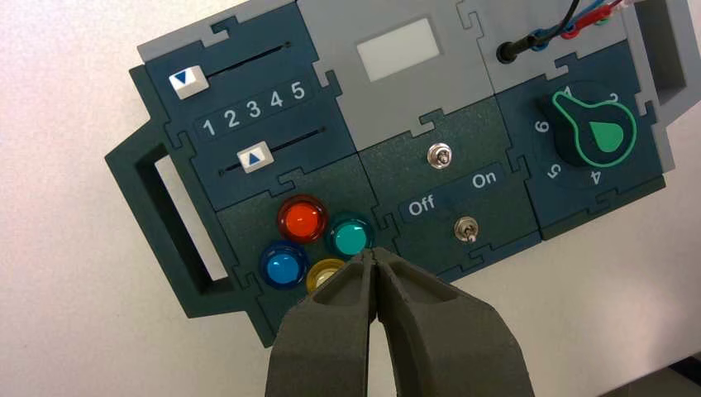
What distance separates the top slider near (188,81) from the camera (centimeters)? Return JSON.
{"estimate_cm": 20.3}

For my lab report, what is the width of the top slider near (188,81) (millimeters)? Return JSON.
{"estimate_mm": 19}

